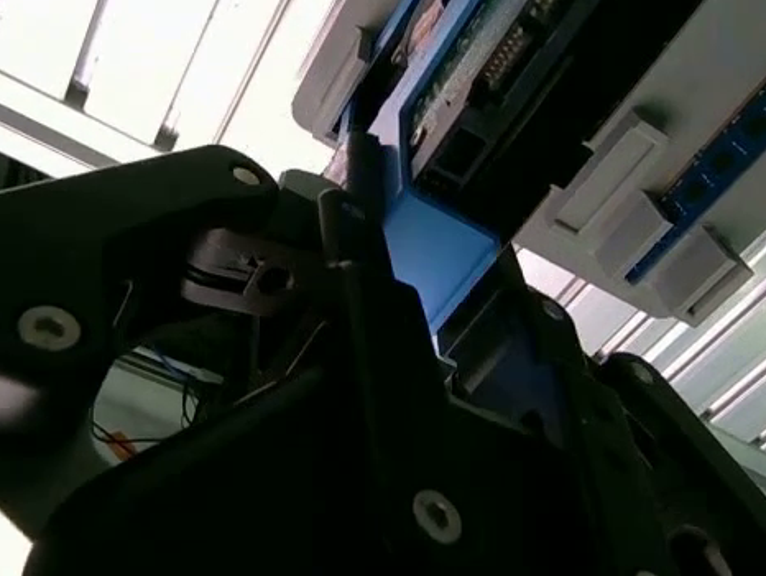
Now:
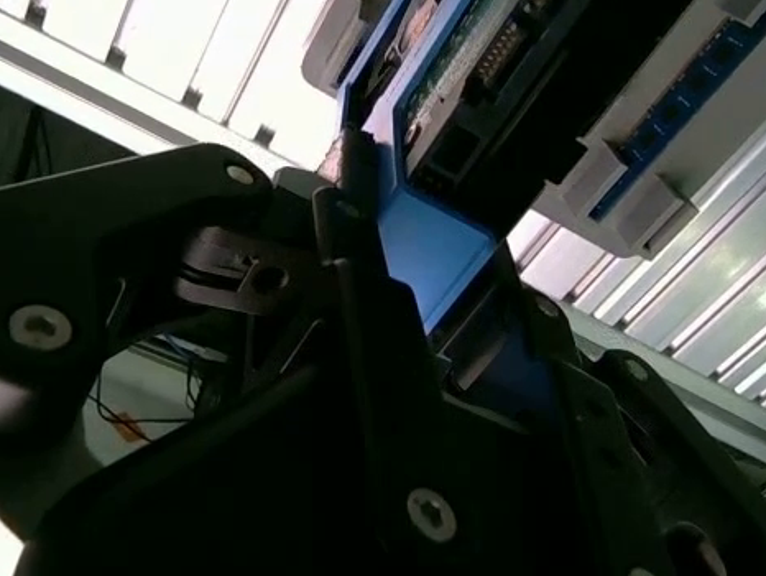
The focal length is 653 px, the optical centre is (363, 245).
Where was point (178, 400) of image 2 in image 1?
[173, 420]
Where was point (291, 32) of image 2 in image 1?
[280, 64]
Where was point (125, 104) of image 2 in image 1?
[88, 147]
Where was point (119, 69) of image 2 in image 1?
[80, 108]
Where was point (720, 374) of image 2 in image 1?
[763, 440]
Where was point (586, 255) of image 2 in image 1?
[617, 313]
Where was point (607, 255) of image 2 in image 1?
[640, 314]
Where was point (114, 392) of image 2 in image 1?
[108, 411]
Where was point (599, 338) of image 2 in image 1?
hidden
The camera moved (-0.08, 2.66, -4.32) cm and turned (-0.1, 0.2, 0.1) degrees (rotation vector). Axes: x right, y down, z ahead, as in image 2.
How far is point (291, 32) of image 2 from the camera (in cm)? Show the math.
Same point in image 1: (280, 64)
Lens distortion: small
Without the rotation = (280, 64) rotated by (0.1, -0.2, -0.1) degrees = (277, 63)
Parallax in y = 63 − 32 = 31 px
Pixels from centre = 63 − 245 = -182 px
Depth = (focal length × move down − pixels from centre × move ahead) / parallax = (653 × 2.66 − (-182) × (-4.32)) / 31 = (1736.98 − 786.24) / 31 = 950.74 / 31 = 30.7 cm
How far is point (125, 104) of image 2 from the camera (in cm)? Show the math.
Same point in image 1: (88, 147)
Lens distortion: small
Without the rotation = (88, 147) rotated by (0.1, -0.2, -0.1) degrees = (85, 146)
Parallax in y = 146 − 104 = 42 px
Pixels from centre = 146 − 245 = -99 px
Depth = (focal length × move down − pixels from centre × move ahead) / parallax = (653 × 2.66 − (-99) × (-4.32)) / 42 = (1736.98 − 427.68) / 42 = 1309.3 / 42 = 31.2 cm
